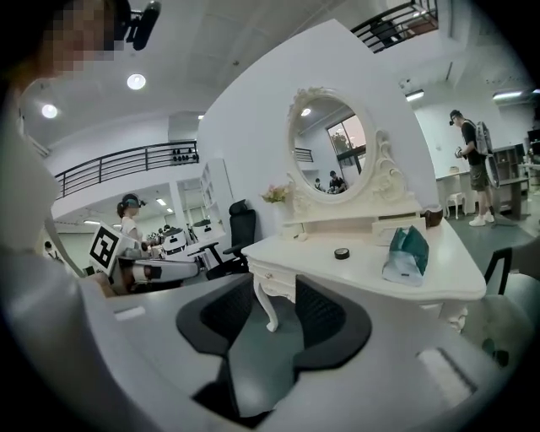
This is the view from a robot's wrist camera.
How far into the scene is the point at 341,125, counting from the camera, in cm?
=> 53.7
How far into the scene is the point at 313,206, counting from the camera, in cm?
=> 78.0
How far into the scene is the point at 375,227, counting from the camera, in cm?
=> 36.0
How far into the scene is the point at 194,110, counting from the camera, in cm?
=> 289.4
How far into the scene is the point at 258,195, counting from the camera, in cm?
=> 126.7
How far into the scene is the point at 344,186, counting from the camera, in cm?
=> 62.3
